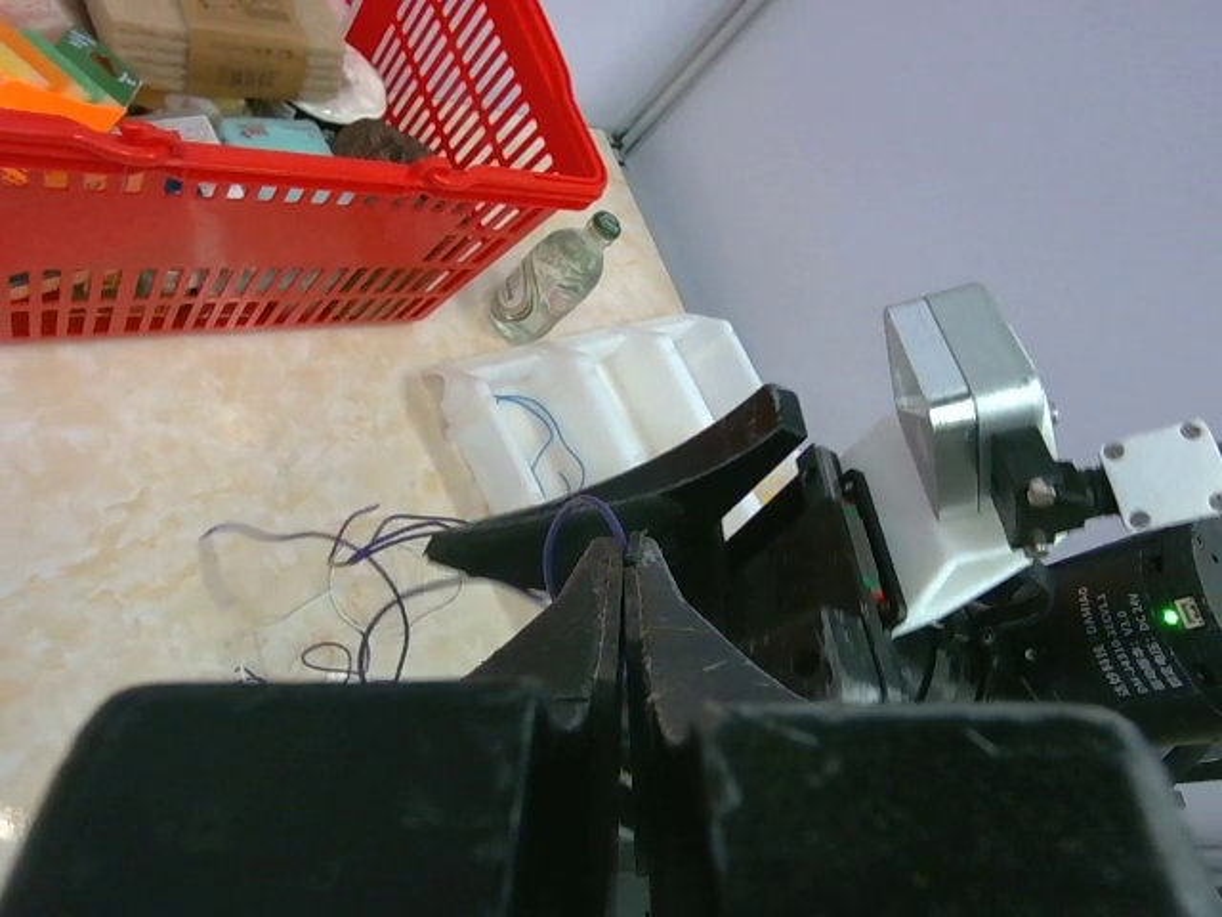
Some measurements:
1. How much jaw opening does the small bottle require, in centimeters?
6.3
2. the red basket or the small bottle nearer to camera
red basket
